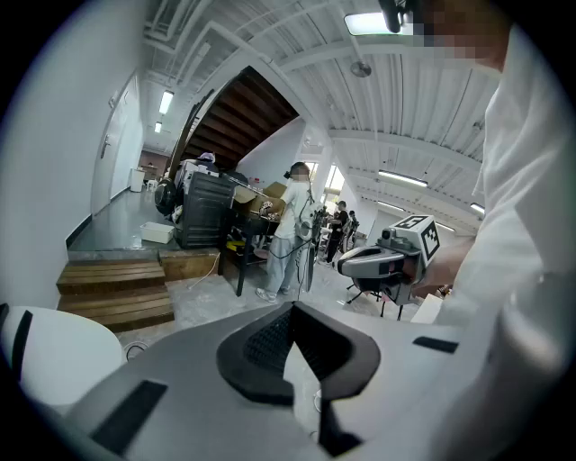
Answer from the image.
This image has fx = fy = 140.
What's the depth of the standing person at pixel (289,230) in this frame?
It's roughly 1.20 m from the lens.
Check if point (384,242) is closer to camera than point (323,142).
yes
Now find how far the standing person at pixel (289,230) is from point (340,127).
They're about 2.31 m apart.
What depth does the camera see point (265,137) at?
Estimated at 2.37 m.
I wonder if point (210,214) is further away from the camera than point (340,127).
no
